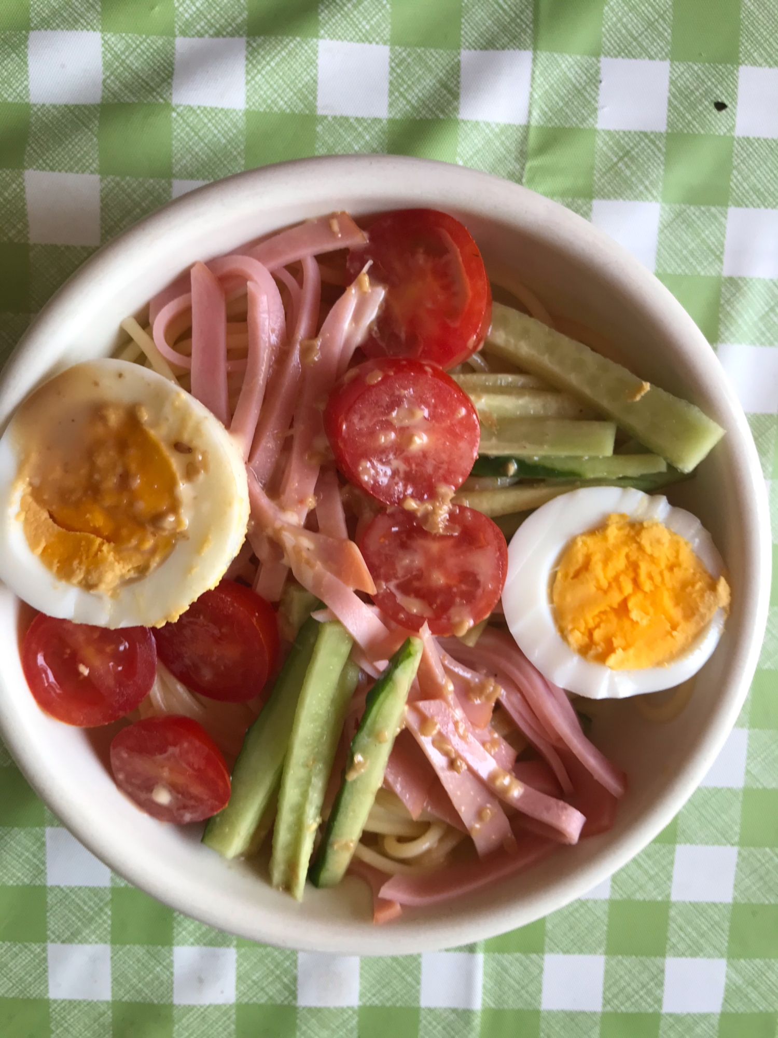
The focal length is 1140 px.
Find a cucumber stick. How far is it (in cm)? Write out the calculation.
Pixel: (311, 755)
Edges: (282, 888), (338, 625)
Size in the image = sqrt((338 - 282)**2 + (888 - 625)**2) = 269 px
Actual size ~ 6.0 cm
Distance = focal length * actual size / size in the image = 1140 * 6.0 / 269 = 25.4 cm
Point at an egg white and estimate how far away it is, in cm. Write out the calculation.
Pixel: (539, 574)
Edges: (560, 495), (630, 694)
Size in the image = sqrt((630 - 560)**2 + (694 - 495)**2) = 211 px
Actual size ~ 4.8 cm
Distance = focal length * actual size / size in the image = 1140 * 4.8 / 211 = 25.9 cm
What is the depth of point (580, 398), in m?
0.261
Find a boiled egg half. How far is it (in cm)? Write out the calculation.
Pixel: (614, 592)
Edges: (508, 559), (722, 624)
Size in the image = sqrt((722 - 508)**2 + (624 - 559)**2) = 224 px
Actual size ~ 5.0 cm
Distance = focal length * actual size / size in the image = 1140 * 5.0 / 224 = 25.4 cm
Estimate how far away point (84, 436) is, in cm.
23.4
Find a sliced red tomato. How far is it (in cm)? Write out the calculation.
Pixel: (425, 287)
Edges: (402, 210), (450, 366)
Size in the image = sqrt((450 - 402)**2 + (366 - 210)**2) = 163 px
Actual size ~ 3.6 cm
Distance = focal length * actual size / size in the image = 1140 * 3.6 / 163 = 25.2 cm
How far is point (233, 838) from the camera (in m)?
0.258
